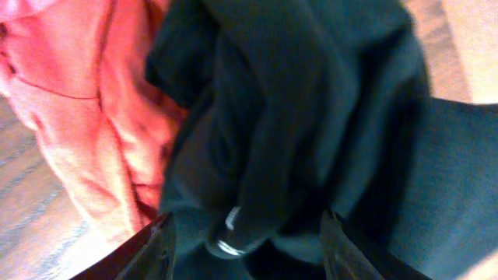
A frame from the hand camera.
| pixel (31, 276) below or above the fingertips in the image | Below. |
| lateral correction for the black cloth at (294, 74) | Right. |
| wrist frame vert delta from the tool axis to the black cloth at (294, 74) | Up 5.6 cm. |
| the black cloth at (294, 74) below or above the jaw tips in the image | Above. |
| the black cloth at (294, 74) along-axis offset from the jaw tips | 1.1 cm. |
